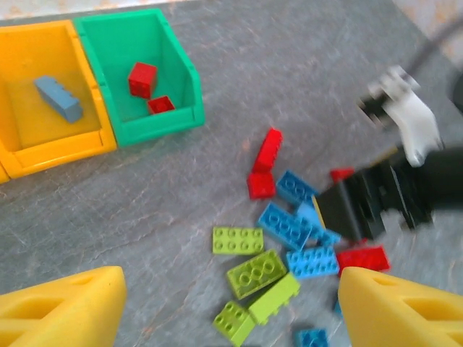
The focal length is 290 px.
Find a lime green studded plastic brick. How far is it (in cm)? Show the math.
Location: (264, 269)
Opposite edges: (231, 286), (281, 260)
Apparent size = √((281 − 231)² + (286 − 260)²) = 56 px
Actual size ≈ 6.6 cm
Distance = focal length × actual size ÷ apparent size = 290 × 6.6 ÷ 56 = 34.2 cm
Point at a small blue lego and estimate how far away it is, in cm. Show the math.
Location: (52, 92)
Opposite edges: (51, 106), (65, 90)
Apparent size = √((65 − 51)² + (106 − 90)²) = 21 px
Actual size ≈ 2.9 cm
Distance = focal length × actual size ÷ apparent size = 290 × 2.9 ÷ 21 = 40.0 cm
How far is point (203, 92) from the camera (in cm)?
46.2
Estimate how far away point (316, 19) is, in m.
0.61
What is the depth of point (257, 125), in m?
0.45
